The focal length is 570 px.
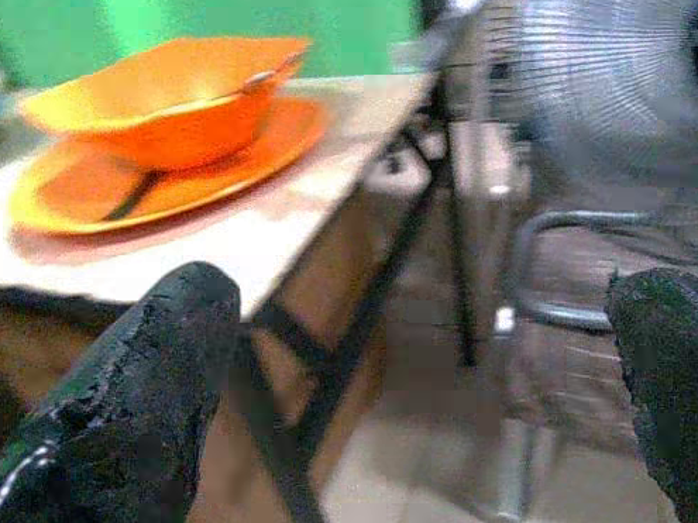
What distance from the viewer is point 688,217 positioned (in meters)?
0.64

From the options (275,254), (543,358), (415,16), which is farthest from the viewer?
(543,358)

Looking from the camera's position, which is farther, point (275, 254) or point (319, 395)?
point (319, 395)

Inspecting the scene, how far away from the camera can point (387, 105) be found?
1.492 ft

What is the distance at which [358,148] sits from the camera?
1.288ft

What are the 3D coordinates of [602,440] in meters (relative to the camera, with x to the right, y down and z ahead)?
(0.275, 0.194, 0.606)

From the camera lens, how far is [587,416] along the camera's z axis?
0.59 meters

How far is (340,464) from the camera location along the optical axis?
930 mm

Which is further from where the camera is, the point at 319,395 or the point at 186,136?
the point at 319,395

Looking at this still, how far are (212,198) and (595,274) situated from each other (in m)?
0.48

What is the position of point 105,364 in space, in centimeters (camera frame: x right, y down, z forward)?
(-2.7, 1.2, 6.7)

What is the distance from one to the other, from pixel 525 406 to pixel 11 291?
50.9cm

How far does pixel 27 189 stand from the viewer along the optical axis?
0.40 m

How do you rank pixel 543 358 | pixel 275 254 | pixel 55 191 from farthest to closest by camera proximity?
1. pixel 543 358
2. pixel 55 191
3. pixel 275 254

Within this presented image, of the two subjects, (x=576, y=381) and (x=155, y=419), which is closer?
(x=155, y=419)

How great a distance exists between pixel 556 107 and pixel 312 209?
342 millimetres

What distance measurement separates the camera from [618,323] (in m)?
0.09

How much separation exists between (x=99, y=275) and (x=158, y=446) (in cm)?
26.1

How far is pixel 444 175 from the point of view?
2.792 ft

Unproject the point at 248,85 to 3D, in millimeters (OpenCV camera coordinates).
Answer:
(-58, -103, 335)

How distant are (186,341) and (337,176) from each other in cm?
29.1

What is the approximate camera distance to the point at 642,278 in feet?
0.29

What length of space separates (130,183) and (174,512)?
354 millimetres
